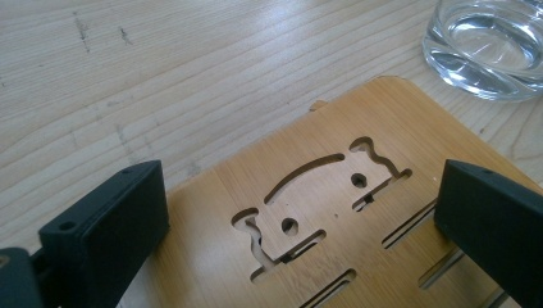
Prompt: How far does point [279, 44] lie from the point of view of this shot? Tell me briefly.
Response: Looks like 6.1 in.

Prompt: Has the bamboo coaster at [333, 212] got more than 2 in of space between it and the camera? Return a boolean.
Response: true

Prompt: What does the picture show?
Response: A wooden board with a cut-out animal face and slots lies on a light wooden table between two black gripper fingers, with a clear glass nearby.

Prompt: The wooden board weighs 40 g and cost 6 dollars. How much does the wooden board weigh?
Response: The wooden board weighs 40 g.

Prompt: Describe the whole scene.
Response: A light wooden table holds a tan wooden board with rounded corners, a cut-out cartoon animal face and several slots. Part of a clear glass object is visible at the top right. Two black gripper fingers reach in from the left and right edges.

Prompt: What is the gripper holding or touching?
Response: It doesn't clearly hold anything; its open fingers are over or beside the wooden board.

